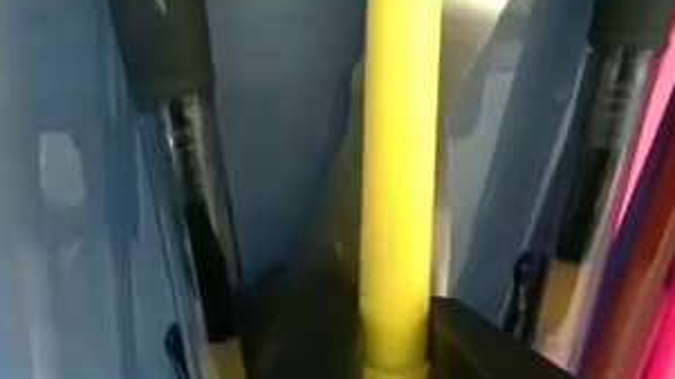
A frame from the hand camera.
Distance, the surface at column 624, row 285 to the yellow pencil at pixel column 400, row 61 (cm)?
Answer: 5.8cm.
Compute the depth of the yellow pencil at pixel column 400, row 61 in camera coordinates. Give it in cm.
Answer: 9.1cm.
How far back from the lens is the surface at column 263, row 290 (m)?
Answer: 0.114m.
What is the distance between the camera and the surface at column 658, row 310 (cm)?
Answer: 12.0cm.
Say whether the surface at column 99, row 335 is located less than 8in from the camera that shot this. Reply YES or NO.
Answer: YES.
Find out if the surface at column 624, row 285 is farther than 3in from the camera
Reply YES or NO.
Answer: YES.
